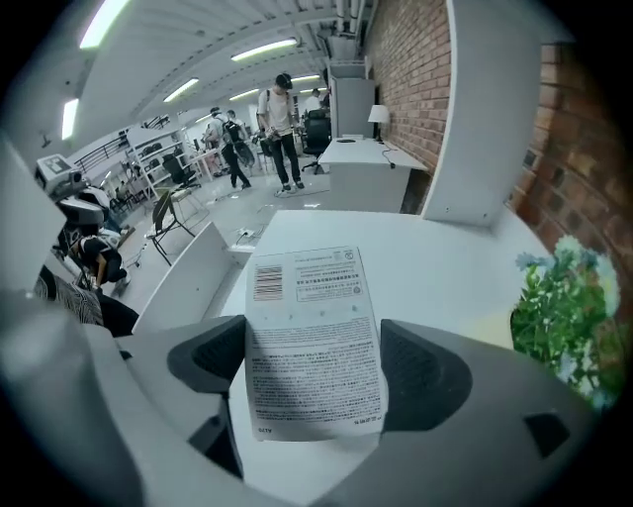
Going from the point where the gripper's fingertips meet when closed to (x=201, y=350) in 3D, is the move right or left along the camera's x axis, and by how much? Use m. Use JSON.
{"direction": "left", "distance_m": 0.038}

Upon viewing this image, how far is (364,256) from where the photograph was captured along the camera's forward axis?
246 mm

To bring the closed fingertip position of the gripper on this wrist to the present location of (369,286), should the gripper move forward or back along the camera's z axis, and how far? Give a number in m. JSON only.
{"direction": "forward", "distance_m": 0.101}

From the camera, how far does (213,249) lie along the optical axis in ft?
1.464

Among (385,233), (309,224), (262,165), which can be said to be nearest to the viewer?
(385,233)

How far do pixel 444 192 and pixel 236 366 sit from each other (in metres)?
0.417

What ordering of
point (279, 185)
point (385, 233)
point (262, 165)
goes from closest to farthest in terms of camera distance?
point (385, 233), point (279, 185), point (262, 165)

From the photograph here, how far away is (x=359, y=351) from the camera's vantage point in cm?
7.1

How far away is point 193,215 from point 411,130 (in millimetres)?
3140

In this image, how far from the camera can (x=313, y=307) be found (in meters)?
0.084

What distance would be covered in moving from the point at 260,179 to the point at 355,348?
3.357 m

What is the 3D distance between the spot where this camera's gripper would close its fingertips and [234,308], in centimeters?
15.1

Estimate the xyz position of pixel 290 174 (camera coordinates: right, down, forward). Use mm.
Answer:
(-454, -1495, 2819)

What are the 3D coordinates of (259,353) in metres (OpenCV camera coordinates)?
(-0.031, 0.061, 0.075)

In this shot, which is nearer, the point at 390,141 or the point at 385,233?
the point at 385,233

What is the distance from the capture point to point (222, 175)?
373.1cm

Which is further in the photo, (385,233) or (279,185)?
(279,185)

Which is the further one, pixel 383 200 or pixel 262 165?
pixel 262 165

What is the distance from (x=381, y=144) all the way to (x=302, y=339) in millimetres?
1610

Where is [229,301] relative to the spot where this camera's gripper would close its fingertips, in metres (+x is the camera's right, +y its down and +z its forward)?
(-0.125, 0.031, 0.106)

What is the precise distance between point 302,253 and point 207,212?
2.774 m

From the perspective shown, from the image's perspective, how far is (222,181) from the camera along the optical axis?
327.9 centimetres

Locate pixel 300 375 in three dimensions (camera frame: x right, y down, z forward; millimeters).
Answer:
(-7, 70, 68)

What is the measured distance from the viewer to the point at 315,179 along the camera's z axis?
2.506 meters

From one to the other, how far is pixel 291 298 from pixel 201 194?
4.020 m

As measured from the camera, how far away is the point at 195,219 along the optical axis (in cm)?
206.4

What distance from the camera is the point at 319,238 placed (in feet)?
0.957
